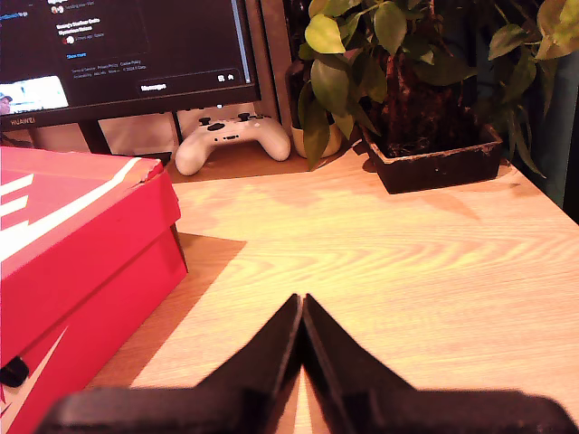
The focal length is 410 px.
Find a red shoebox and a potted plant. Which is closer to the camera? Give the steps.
Red shoebox: pixel (91, 255), depth ≈ 27.2 cm
Potted plant: pixel (384, 74), depth ≈ 41.6 cm
Comparison: 27.2 < 41.6
Answer: red shoebox
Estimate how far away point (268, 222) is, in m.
0.438
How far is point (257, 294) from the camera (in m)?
0.344
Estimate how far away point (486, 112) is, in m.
0.456
